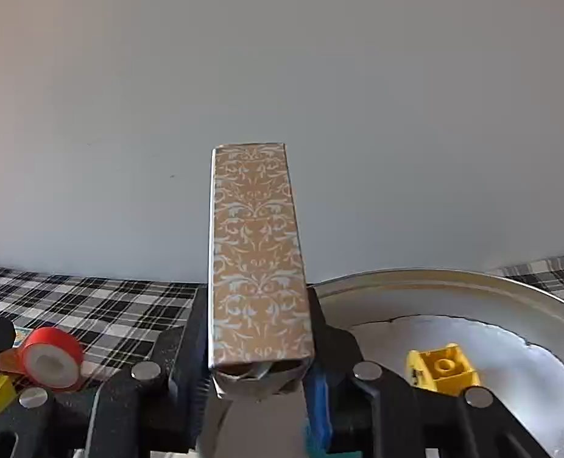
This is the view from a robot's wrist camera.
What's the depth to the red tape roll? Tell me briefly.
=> 245 millimetres from the camera.
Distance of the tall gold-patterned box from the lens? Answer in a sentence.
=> The depth is 96 millimetres.
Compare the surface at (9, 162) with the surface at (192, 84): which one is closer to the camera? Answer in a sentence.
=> That's the surface at (192, 84).
